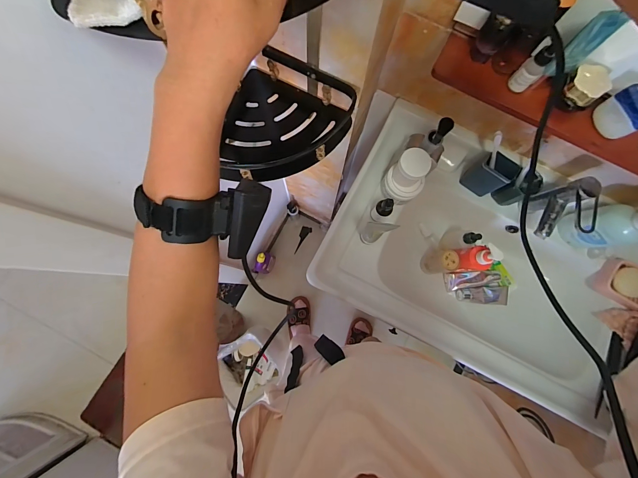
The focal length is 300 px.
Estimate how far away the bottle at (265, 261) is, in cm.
139.5
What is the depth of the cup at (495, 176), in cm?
70.4
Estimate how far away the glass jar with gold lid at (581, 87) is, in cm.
44.8
